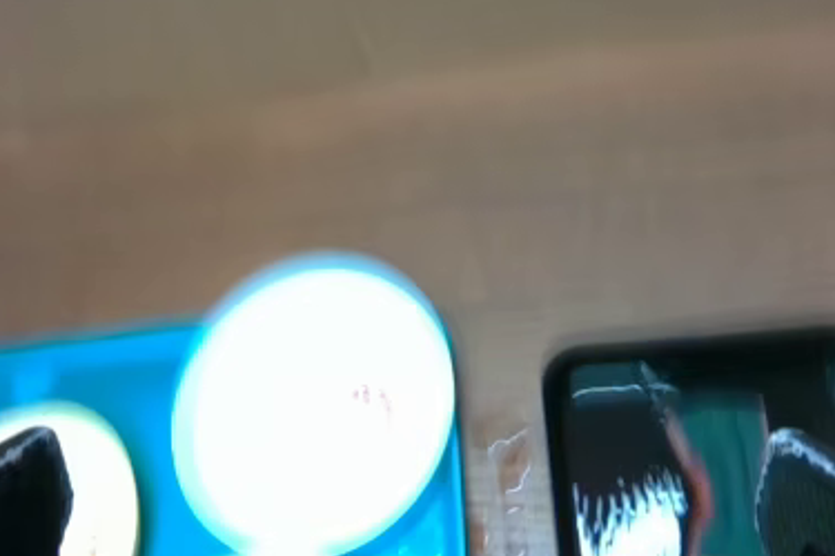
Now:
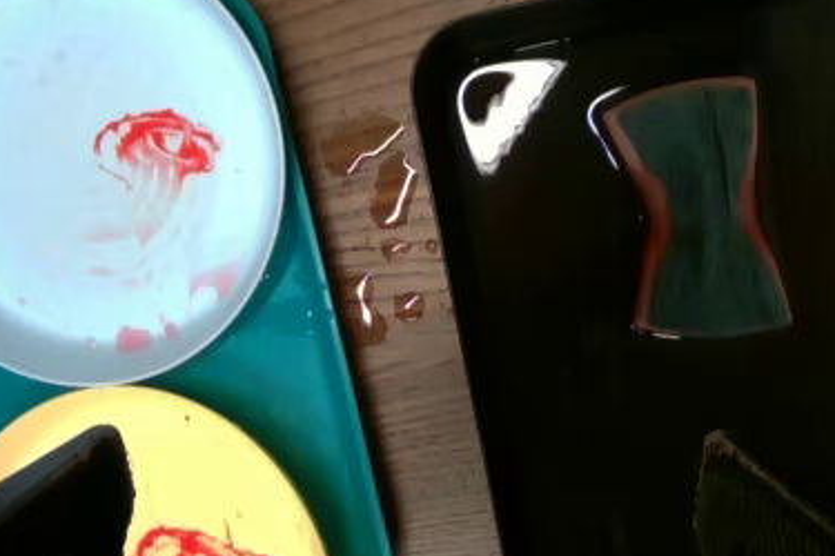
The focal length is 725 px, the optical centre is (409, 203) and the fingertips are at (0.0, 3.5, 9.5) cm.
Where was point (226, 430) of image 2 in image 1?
out of view
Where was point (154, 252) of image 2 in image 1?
[350, 470]
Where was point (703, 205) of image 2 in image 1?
[731, 490]
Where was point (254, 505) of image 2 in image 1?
out of view
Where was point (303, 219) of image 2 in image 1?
[453, 473]
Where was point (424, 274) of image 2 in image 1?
[530, 531]
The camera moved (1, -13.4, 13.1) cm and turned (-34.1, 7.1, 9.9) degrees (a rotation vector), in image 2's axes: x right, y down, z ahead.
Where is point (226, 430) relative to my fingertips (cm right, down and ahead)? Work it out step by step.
In image 1: out of view, so can't triangulate
Depth by eye ≈ 29.7 cm
Right of the camera = (x - centre x) · depth / focal length = (226 - 409) · 29.7 / 725 = -7.5 cm
Down from the camera = (y - centre y) · depth / focal length = (430 - 203) · 29.7 / 725 = 9.3 cm
From the fingertips = (right, down, depth) - fingertips = (-7.5, 9.3, 29.7) - (0.0, 3.5, 9.5) = (-7.5, 5.8, 20.2) cm
Between the fingers? no
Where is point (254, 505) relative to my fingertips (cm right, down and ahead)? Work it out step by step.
In image 1: out of view, so can't triangulate
Depth by eye ≈ 29.9 cm
Right of the camera = (x - centre x) · depth / focal length = (254 - 409) · 29.9 / 725 = -6.4 cm
Down from the camera = (y - centre y) · depth / focal length = (505 - 203) · 29.9 / 725 = 12.5 cm
From the fingertips = (right, down, depth) - fingertips = (-6.4, 12.5, 29.9) - (0.0, 3.5, 9.5) = (-6.4, 9.0, 20.4) cm
Between the fingers? no
